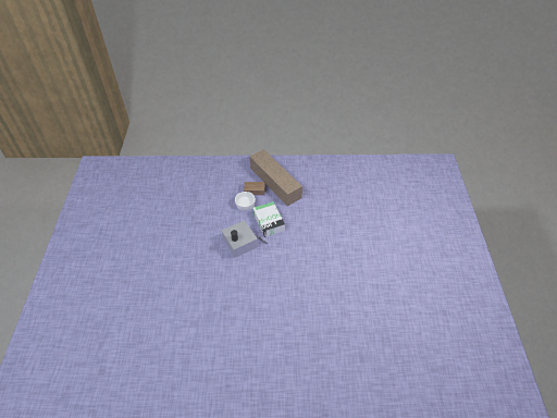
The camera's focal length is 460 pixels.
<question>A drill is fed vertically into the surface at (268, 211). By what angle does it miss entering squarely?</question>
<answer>0 deg.</answer>
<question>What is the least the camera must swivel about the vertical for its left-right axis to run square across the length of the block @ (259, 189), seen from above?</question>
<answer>89 deg.</answer>
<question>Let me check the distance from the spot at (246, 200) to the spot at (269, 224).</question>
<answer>0.116m.</answer>
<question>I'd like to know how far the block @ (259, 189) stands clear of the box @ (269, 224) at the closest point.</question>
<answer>0.049m.</answer>
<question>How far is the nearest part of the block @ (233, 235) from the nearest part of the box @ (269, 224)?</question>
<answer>0.028m.</answer>
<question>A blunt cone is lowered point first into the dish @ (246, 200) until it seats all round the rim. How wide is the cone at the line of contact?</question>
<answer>0.048m.</answer>
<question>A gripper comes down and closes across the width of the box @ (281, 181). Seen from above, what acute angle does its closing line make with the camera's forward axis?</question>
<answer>54 deg.</answer>
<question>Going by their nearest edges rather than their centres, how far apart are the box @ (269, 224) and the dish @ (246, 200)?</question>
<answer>0.015m.</answer>
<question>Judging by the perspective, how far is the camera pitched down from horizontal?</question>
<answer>50 deg.</answer>
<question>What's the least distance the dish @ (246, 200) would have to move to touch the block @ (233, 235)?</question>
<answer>0.055m.</answer>
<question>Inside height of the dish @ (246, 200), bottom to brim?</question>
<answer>0.016m.</answer>
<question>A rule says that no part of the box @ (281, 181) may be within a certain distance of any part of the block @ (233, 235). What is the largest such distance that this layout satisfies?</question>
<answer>0.126m.</answer>
